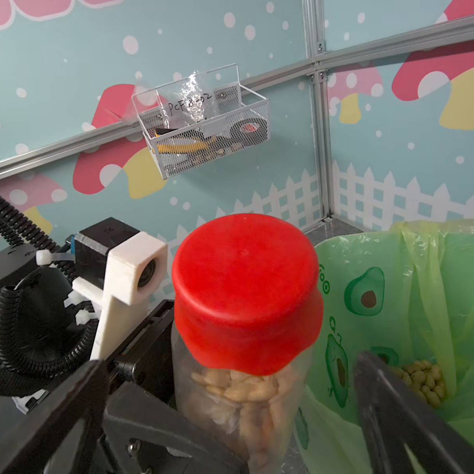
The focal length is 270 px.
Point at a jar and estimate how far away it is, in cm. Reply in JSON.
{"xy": [247, 326], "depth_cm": 9.4}
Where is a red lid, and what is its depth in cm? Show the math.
Pixel: (244, 267)
Edges: (243, 214), (252, 374)
Apparent size = √((252 - 243)² + (374 - 214)²) = 160 px
True size ≈ 6.9 cm
Distance = focal length × true size / apparent size = 270 × 6.9 / 160 = 11.6 cm
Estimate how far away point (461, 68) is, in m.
0.457
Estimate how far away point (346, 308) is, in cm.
33.5
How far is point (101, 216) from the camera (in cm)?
64.5
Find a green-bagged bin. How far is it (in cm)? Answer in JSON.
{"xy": [468, 295], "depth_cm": 28.5}
